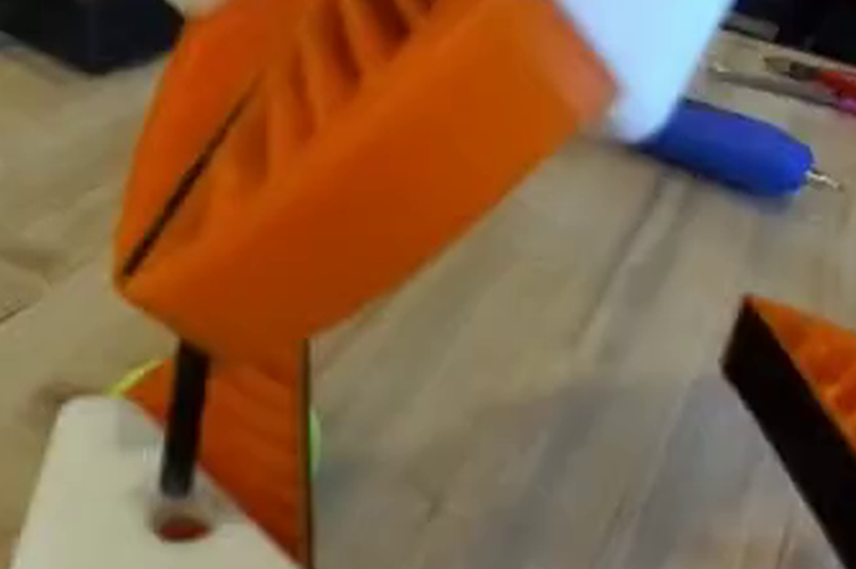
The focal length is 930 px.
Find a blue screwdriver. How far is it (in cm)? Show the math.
Pixel: (726, 147)
Edges: (731, 185), (755, 120)
Size in pixels = √((755 - 731)² + (185 - 120)²) = 69 px
True size ≈ 4.4 cm
Depth = focal length × true size / size in pixels = 930 × 4.4 / 69 = 59.3 cm
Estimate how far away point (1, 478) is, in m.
0.36
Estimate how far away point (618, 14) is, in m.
0.11
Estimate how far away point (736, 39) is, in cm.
87.4
